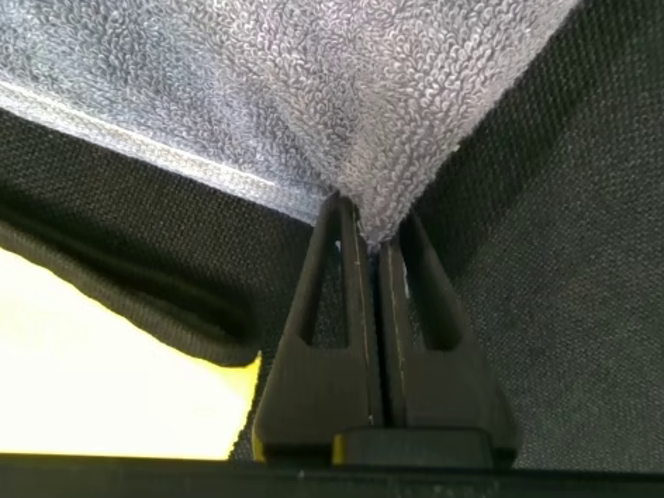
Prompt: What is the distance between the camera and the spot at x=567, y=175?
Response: 0.115 meters.

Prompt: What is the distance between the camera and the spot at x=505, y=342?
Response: 0.130 meters.

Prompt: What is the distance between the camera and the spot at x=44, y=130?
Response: 0.120 meters.

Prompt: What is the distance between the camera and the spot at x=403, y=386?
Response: 0.081 meters.

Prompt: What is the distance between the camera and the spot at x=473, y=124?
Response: 0.115 meters.

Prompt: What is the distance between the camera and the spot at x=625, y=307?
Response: 0.126 meters.

